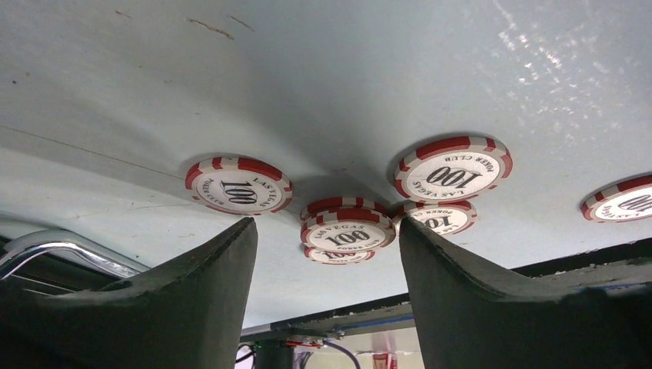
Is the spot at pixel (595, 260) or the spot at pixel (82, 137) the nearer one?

the spot at pixel (82, 137)

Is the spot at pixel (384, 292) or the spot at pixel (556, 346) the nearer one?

the spot at pixel (556, 346)

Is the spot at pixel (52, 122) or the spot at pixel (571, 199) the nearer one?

the spot at pixel (52, 122)

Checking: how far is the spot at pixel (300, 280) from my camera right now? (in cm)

25.0 cm

